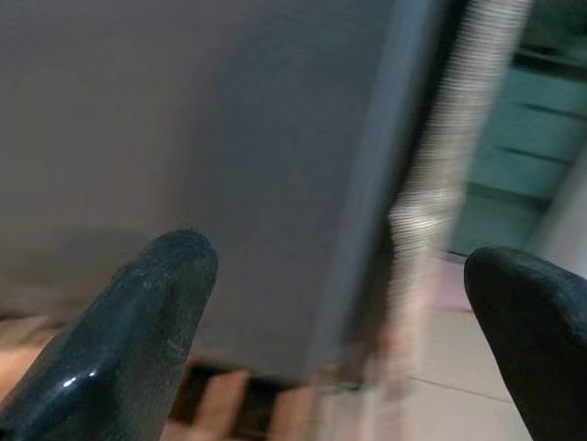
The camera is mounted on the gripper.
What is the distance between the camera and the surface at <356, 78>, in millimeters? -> 163 mm
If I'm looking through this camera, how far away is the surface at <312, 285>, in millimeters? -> 224 mm
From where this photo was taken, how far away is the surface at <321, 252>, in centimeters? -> 21.1 cm
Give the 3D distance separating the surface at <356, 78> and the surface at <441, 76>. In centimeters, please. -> 3.6 cm
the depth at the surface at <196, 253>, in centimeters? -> 8.7 cm
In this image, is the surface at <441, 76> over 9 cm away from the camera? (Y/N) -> Y
